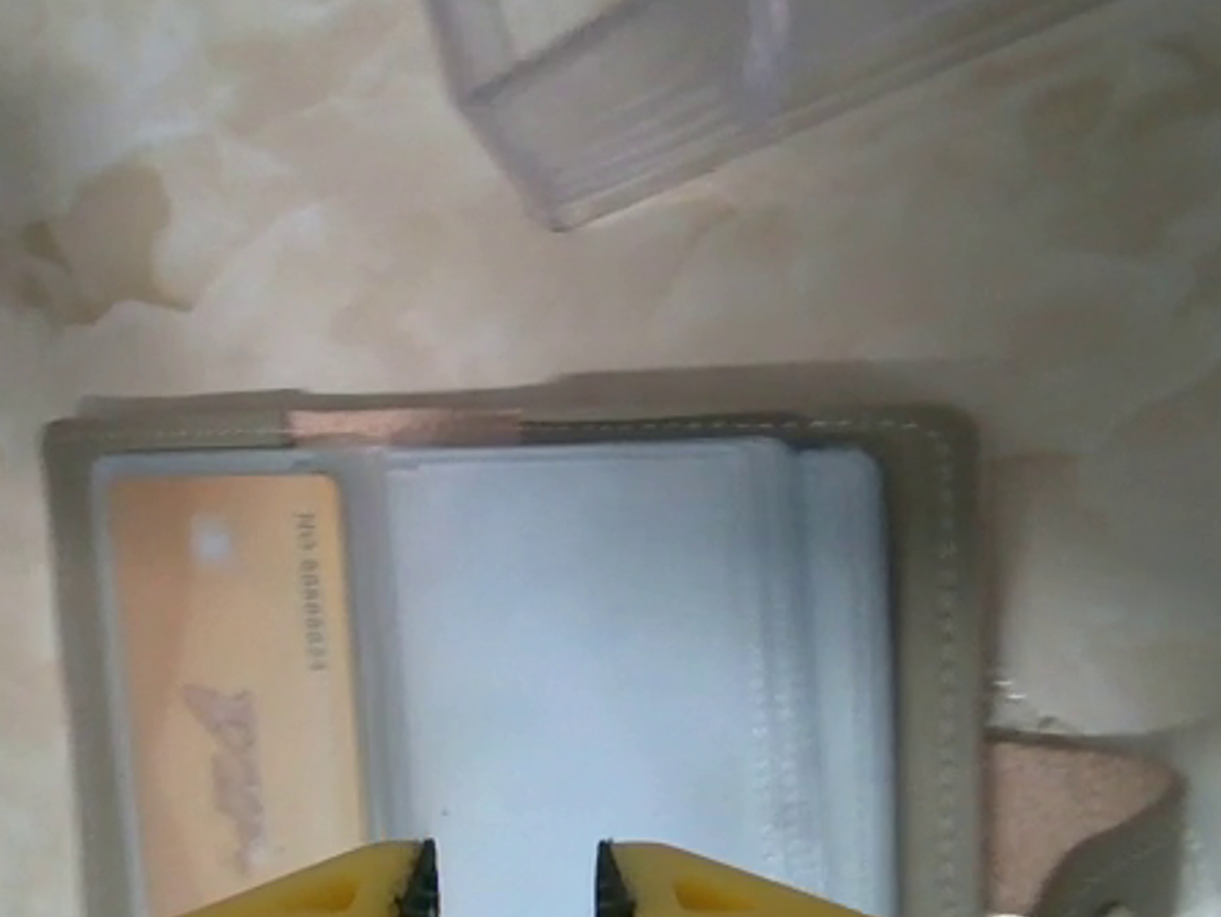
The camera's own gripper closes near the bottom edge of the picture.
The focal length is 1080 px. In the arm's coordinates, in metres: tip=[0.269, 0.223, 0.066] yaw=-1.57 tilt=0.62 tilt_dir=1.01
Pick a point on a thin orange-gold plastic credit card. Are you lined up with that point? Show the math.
Thin orange-gold plastic credit card: at (228, 565)
Where the gripper would land if lowered vertically: (716, 727)
Offset right in the picture: about -0.092 m
Offset up in the picture: about 0.010 m
Picture right, in the arm's axes = (cos(yaw), sin(yaw)) = (cos(-1.57), sin(-1.57)) = (0.001, -1.000)
Picture up, in the arm's axes = (-sin(yaw), cos(yaw)) = (1.000, 0.001)
Move = offset right * picture right + offset up * picture up = -0.092 * (0.001, -1.000) + 0.010 * (1.000, 0.001) = (0.010, 0.092) m
Goal = tip + move = (0.269, 0.223) + (0.010, 0.092) = (0.279, 0.315) m
Length of the move = sqrt(0.010^2 + 0.092^2) = 0.093 m
Lined up (within 0.02 m)? 0.093 >= 0.02, so no
